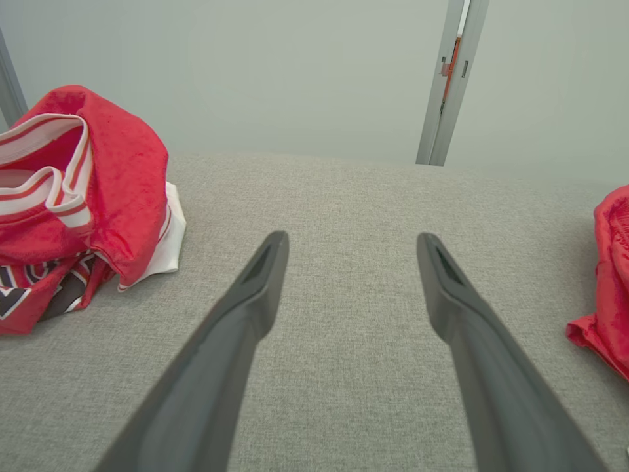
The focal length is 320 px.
Distance from camera: which is greater, the surface at (123,76) or the surface at (609,307)? Answer in a sentence.
The surface at (123,76) is farther.
Find the depth of the surface at (91,187). Answer in a sentence.
I'd say 0.228 m.
Would you say the surface at (216,320) lies more than 0.05 m from where the camera is? (Y/N)
Y.
